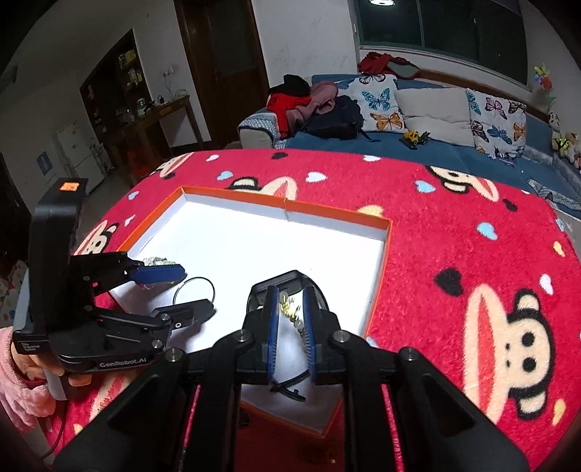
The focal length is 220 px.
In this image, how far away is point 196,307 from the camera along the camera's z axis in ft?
0.54

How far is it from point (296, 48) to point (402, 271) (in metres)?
1.99

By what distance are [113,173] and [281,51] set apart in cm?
379.7

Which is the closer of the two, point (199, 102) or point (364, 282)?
point (364, 282)

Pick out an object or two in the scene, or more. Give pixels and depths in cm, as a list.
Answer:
- red blanket (454, 235): 20.4 cm
- wristband (287, 281): 17.5 cm

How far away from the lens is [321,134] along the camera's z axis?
123.8 cm

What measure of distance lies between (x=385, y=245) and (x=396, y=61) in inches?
72.00

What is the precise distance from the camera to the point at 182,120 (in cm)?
218.8

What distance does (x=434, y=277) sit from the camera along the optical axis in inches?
7.05

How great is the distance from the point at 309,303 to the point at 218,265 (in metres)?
0.15

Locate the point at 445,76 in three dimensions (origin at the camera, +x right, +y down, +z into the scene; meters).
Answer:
(1.328, -1.380, 1.180)

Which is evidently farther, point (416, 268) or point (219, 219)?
point (219, 219)

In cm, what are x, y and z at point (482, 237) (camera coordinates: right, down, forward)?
(22.7, 0.1, 19.3)

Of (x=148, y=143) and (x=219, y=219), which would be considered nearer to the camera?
(x=219, y=219)

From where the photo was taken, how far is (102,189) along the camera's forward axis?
2.70m

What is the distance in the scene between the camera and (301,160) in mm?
372

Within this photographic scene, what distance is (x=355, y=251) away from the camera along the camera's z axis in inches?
8.38

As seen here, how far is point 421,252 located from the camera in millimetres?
201
